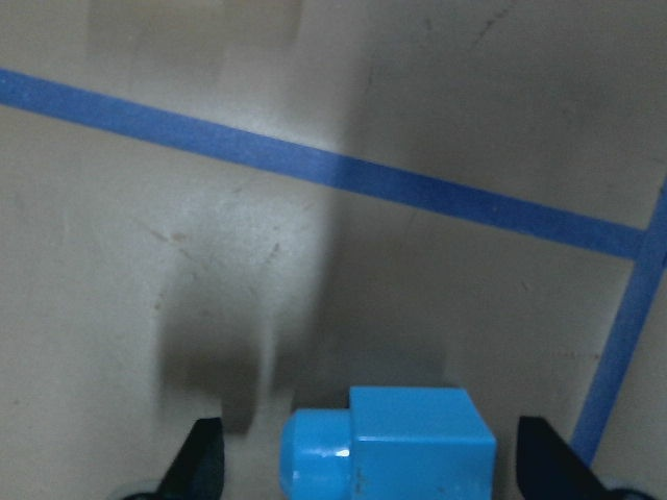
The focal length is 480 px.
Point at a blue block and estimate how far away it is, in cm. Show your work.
Position in the image: (406, 443)
Endpoints: (282, 443), (495, 443)
Size in pixels = 495 - 282 = 213 px
Real size ≈ 5.8 cm
Depth = focal length · real size / size in pixels = 480 · 5.8 / 213 = 13.1 cm
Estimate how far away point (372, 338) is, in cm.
15.4
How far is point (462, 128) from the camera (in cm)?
14.3
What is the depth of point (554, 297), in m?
0.153
